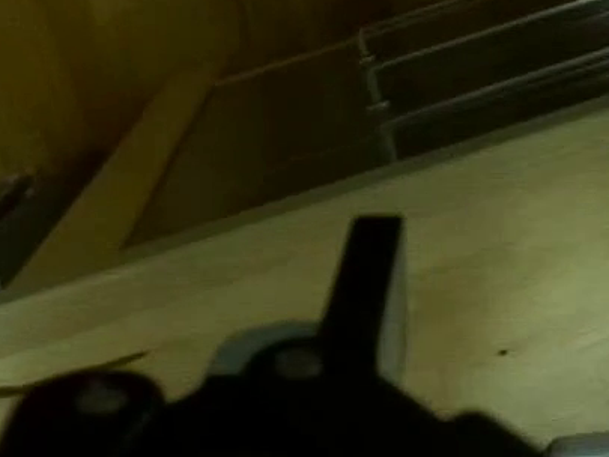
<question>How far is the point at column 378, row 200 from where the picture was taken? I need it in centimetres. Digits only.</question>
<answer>49.1</answer>
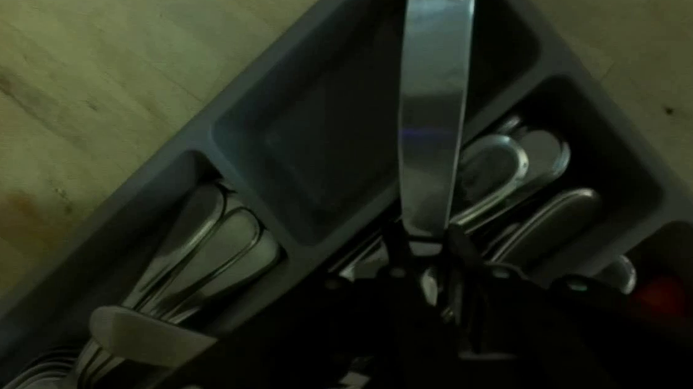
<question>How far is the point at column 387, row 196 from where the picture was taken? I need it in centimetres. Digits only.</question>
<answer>16.9</answer>
